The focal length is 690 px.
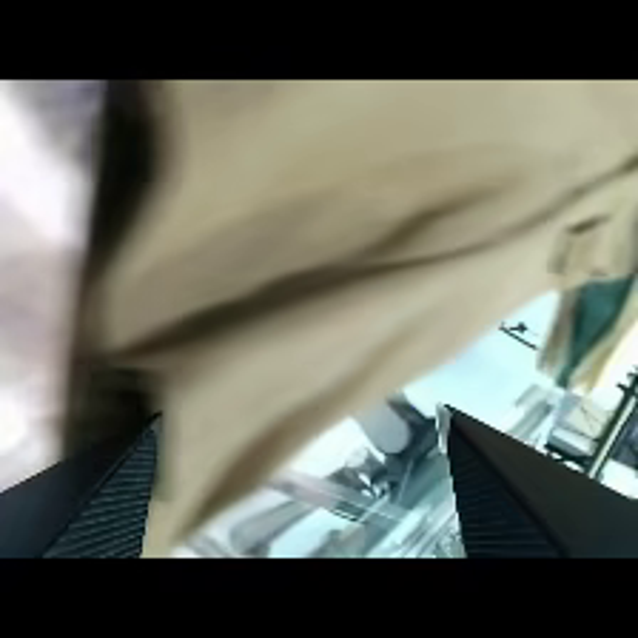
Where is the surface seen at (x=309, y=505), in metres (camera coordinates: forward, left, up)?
(0.463, -0.008, -0.119)

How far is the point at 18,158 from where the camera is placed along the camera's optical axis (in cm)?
14.5

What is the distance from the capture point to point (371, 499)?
553mm

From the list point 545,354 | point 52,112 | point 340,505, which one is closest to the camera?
point 52,112

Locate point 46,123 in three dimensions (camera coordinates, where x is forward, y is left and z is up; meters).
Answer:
(0.146, 0.054, 0.044)

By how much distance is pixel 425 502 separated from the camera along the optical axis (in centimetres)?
64.4

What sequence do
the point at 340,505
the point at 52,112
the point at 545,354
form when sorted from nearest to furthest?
the point at 52,112
the point at 340,505
the point at 545,354

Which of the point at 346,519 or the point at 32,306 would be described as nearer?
the point at 32,306

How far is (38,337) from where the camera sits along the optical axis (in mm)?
172

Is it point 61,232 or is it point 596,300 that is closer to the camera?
point 61,232

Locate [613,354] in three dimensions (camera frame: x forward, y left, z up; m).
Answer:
(0.936, -0.433, -0.034)

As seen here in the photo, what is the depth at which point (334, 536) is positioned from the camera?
0.521 m

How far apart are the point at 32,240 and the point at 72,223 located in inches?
0.41

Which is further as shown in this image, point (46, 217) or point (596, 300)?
point (596, 300)

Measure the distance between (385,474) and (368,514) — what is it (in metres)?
0.036

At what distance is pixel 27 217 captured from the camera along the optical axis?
0.504 feet

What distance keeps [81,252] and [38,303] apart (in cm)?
1.6

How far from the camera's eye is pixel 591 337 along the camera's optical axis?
3.086 feet

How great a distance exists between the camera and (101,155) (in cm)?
16.1

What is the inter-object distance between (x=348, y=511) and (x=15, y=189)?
1.390ft

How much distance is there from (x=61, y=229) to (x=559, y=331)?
2.599 feet

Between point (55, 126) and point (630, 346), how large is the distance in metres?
0.966

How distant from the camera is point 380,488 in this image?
1.830ft
